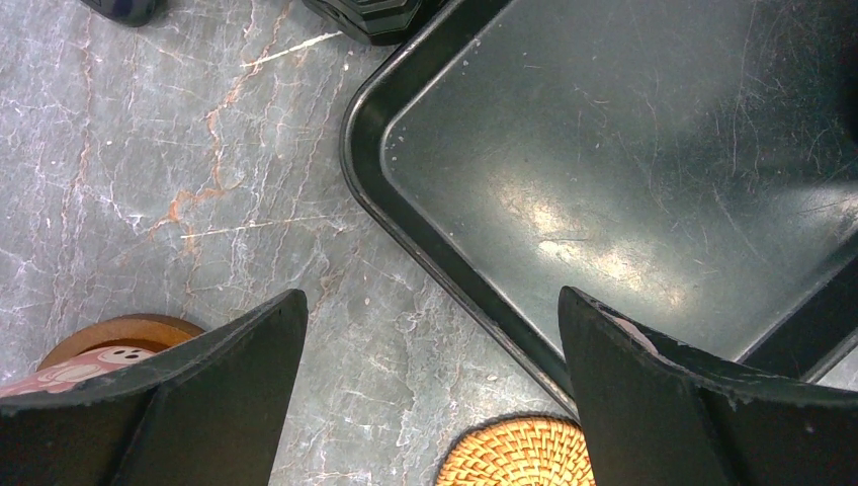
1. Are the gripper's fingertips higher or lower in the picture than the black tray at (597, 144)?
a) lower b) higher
a)
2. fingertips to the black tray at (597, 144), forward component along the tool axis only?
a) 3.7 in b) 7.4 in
a)
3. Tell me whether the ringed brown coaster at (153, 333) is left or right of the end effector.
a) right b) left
b)
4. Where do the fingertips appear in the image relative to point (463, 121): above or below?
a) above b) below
b)
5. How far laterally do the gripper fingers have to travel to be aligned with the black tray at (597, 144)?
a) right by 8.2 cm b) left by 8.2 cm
a)
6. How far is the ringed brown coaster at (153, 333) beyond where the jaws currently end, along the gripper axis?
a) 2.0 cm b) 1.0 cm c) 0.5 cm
a)
